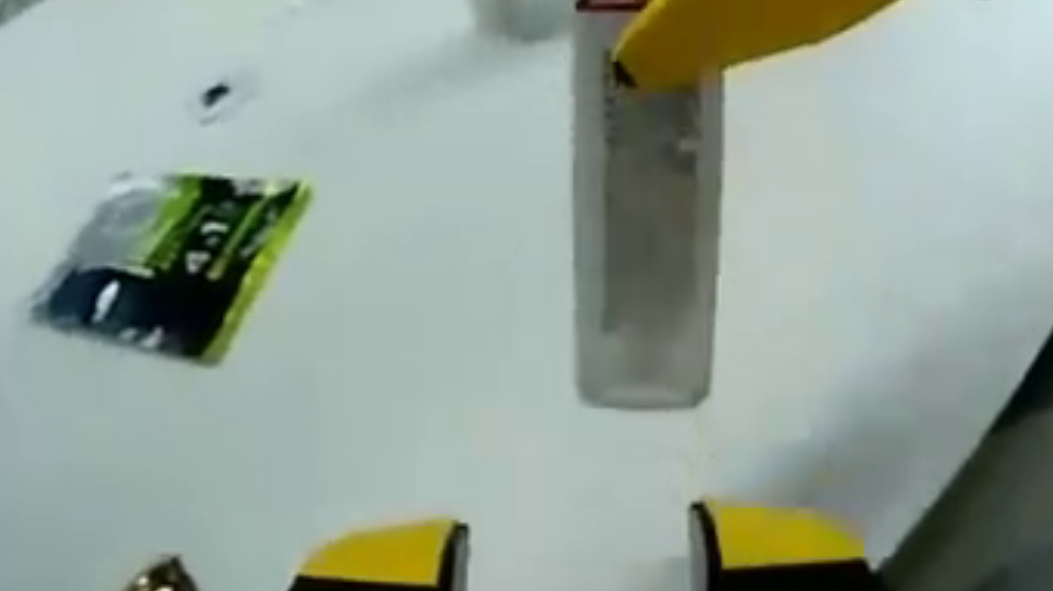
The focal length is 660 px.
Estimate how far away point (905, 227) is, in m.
0.276
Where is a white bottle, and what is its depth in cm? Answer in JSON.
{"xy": [645, 146], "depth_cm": 11.4}
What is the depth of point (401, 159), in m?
0.340
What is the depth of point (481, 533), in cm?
19.1
